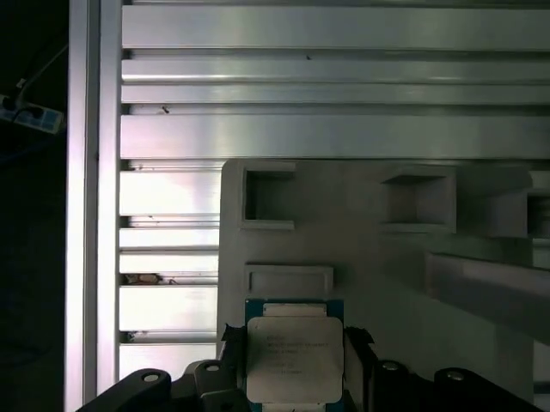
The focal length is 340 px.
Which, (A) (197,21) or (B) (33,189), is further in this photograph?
(B) (33,189)

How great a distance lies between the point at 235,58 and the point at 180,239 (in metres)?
0.134

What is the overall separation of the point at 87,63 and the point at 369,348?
25.6cm

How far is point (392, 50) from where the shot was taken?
9.65 inches

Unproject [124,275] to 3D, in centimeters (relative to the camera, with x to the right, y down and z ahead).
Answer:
(-10.5, 4.6, 23.8)

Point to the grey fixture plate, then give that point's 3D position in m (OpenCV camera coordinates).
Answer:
[386, 284], at (0.077, 0.050, 0.232)

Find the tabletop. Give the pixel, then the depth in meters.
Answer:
[327, 77], 0.243 meters

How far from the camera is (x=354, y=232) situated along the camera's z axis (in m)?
0.233

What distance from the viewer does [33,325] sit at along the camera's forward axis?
3.404 ft

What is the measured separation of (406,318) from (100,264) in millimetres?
214

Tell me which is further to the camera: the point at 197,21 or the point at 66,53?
the point at 66,53

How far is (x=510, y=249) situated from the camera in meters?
0.236

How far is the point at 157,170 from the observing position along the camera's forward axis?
0.785 ft

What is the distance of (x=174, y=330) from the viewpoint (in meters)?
0.235

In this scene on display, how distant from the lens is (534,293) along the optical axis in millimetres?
140

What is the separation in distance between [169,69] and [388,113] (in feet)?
0.524

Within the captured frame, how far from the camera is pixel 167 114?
0.794 feet

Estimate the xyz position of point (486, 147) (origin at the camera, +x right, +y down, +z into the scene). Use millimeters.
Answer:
(153, -46, 243)

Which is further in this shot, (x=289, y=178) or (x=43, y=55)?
(x=43, y=55)
